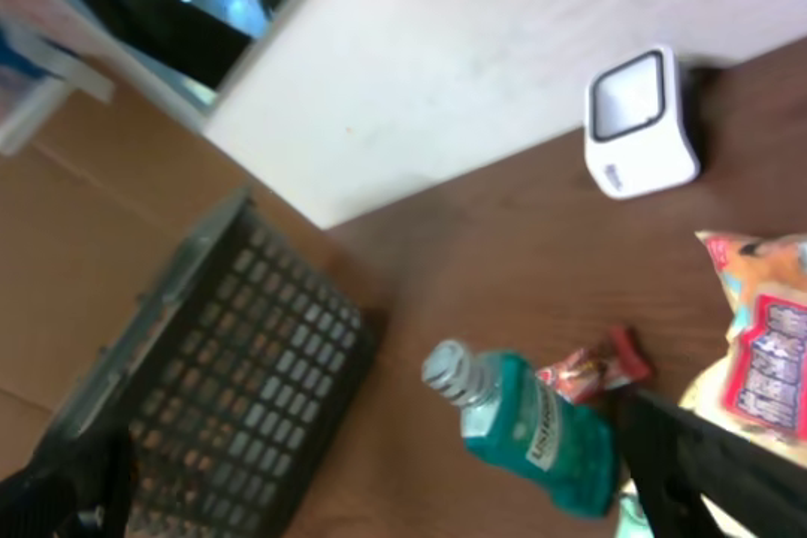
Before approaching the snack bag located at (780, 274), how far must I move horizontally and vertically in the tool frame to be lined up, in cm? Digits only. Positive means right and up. [24, -5]
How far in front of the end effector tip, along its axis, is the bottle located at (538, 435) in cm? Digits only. 16
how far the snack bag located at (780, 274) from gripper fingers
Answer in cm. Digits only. 31
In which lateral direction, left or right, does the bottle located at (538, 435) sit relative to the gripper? right
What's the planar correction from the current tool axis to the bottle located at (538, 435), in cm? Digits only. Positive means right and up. [11, -15]
